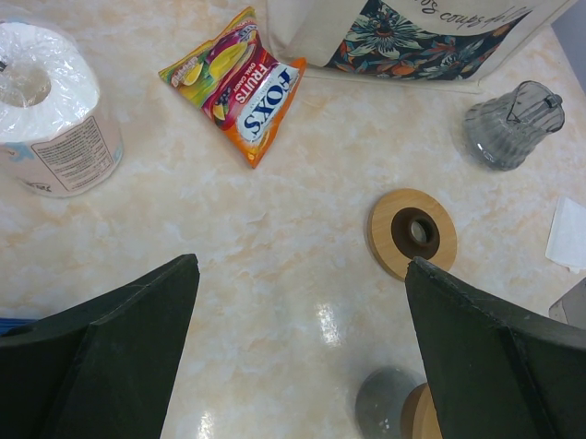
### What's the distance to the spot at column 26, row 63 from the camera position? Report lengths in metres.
0.275 m

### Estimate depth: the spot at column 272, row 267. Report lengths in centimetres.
39.0 cm

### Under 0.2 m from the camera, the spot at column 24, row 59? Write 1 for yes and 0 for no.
0

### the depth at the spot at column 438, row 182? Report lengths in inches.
19.3 in

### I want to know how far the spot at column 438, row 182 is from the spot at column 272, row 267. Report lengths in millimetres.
263 mm

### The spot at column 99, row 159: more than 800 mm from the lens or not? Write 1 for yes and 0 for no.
0

